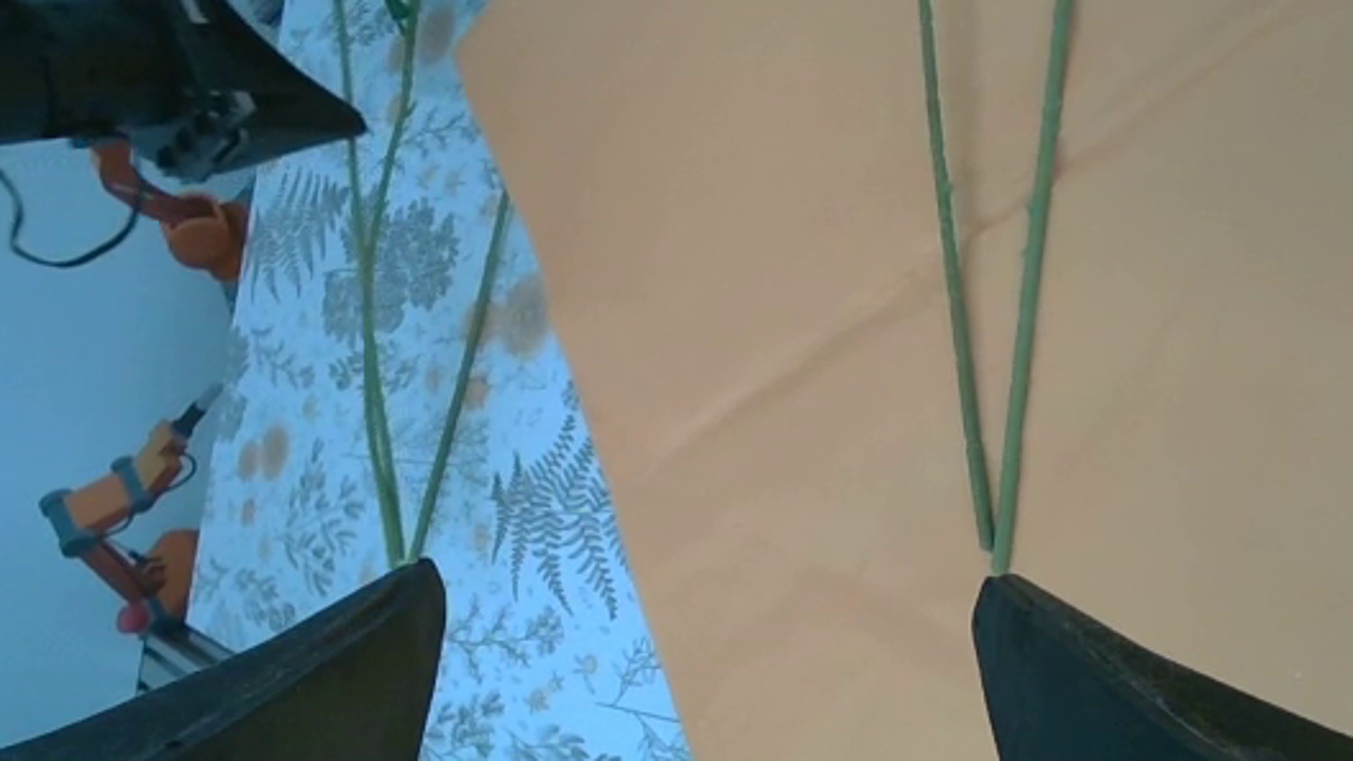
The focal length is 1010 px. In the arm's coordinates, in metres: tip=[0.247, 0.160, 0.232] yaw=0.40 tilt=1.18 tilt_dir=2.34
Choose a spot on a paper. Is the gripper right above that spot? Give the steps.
Paper: at (1279, 429)
Spot straight below the gripper: (1176, 617)
Error right in the image ≈ 0.034 m
Error up in the image ≈ 0.055 m
Image right, in the arm's axes = (cos(yaw), sin(yaw)) = (cos(0.40), sin(0.40)) = (0.921, 0.389)
Image up, in the arm's axes = (-sin(yaw), cos(yaw)) = (-0.389, 0.921)
Move = error right · image right + error up · image up = 0.034 · (0.921, 0.389) + 0.055 · (-0.389, 0.921) = (0.010, 0.064) m
Target = tip + move = (0.247, 0.160) + (0.010, 0.064) = (0.257, 0.224) m
Length of the move = √(0.010² + 0.064²) = 0.065 m
Lined up (within 0.02 m)? 0.065 ≥ 0.02, so no
